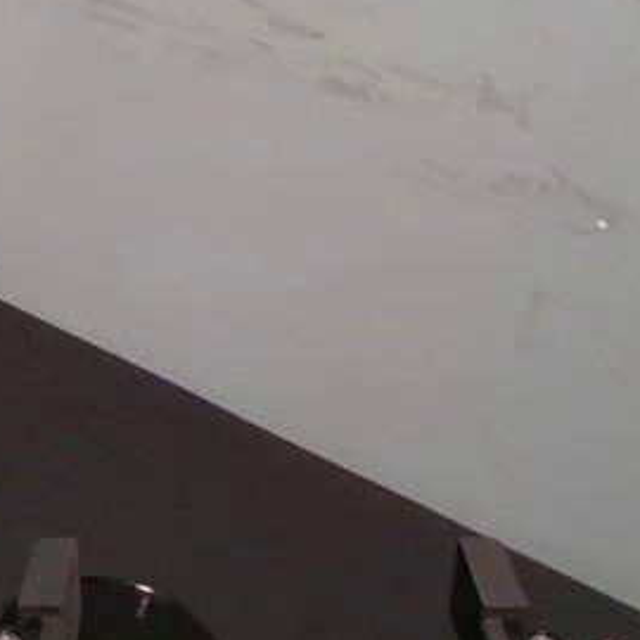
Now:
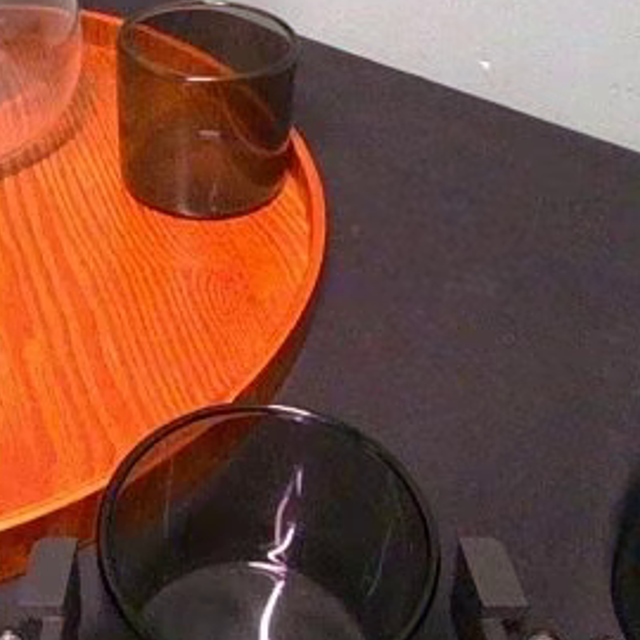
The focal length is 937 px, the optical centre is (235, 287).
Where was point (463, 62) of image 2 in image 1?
out of view
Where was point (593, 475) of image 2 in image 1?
out of view
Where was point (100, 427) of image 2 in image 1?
out of view
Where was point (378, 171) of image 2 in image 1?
out of view
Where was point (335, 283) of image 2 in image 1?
out of view
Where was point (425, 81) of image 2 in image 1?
out of view
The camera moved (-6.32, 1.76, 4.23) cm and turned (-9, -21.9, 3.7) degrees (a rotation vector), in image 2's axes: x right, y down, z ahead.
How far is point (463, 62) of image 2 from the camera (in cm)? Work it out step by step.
Same point in image 1: out of view, so can't triangulate
Depth by eye: about 45.6 cm
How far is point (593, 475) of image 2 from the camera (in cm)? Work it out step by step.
Same point in image 1: out of view, so can't triangulate
Depth by eye: about 26.5 cm
